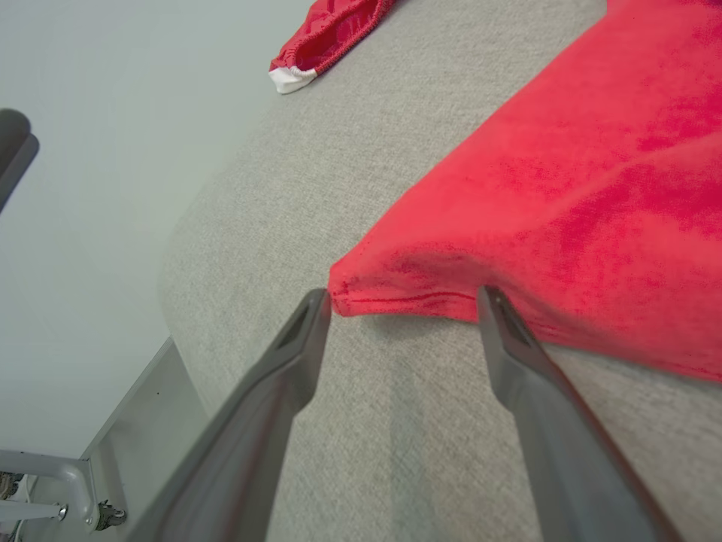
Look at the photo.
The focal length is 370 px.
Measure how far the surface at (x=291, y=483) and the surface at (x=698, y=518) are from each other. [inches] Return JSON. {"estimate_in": 5.1}
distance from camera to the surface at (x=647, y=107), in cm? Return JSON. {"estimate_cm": 10.3}
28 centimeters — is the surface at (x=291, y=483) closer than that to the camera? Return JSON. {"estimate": true}
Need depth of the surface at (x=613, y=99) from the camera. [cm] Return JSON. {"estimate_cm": 11.2}
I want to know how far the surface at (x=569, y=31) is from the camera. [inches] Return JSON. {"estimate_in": 5.9}
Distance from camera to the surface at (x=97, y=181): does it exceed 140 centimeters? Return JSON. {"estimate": false}
